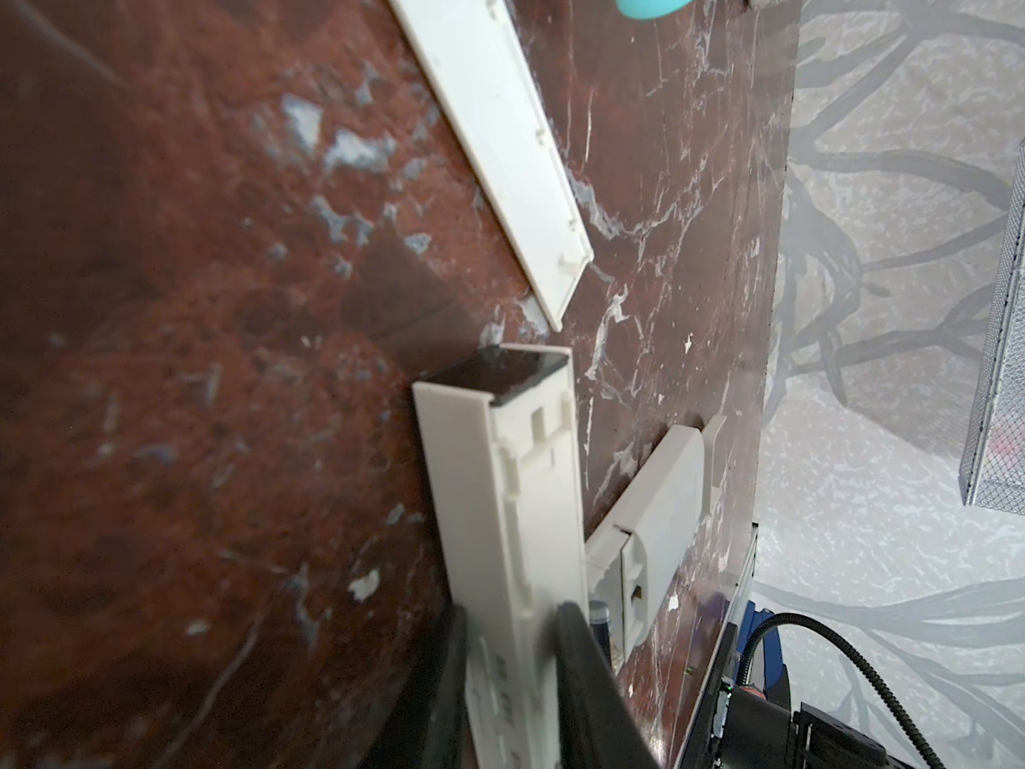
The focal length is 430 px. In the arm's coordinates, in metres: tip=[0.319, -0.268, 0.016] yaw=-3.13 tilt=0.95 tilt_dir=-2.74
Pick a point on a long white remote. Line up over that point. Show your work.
Long white remote: at (494, 464)
Spot straight below the gripper: (504, 632)
Gap right in the picture ≈ -0.011 m
Gap up in the picture ≈ 0.040 m
Picture right, in the arm's axes = (cos(yaw), sin(yaw)) = (cos(-3.13), sin(-3.13)) = (-1.000, -0.012)
Picture up, in the arm's axes = (-sin(yaw), cos(yaw)) = (0.012, -1.000)
Move = gap right × picture right + gap up × picture up = -0.011 × (-1.000, -0.012) + 0.040 × (0.012, -1.000) = (0.011, -0.040) m
Target = tip + move = (0.319, -0.268) + (0.011, -0.040) = (0.330, -0.308) m
Distance to move = √(0.011² + (-0.040)²) = 0.041 m
Lined up before the move (within 0.02 m)? 0.041 ≥ 0.02, so no
